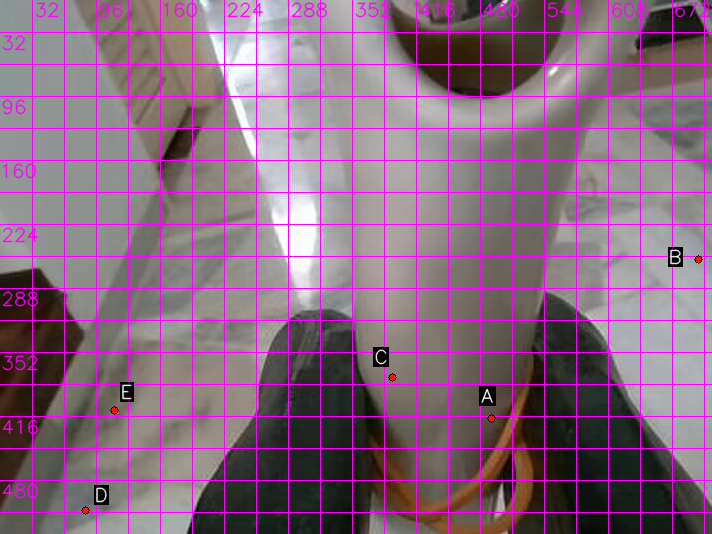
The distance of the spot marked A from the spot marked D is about 112.4 cm.
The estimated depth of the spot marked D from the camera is 104.0 cm.
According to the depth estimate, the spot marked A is 7.4 cm from the camera.
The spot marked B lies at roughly 119.3 cm from the camera.
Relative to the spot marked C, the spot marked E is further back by 114.0 cm.
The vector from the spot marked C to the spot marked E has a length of 124.9 cm.
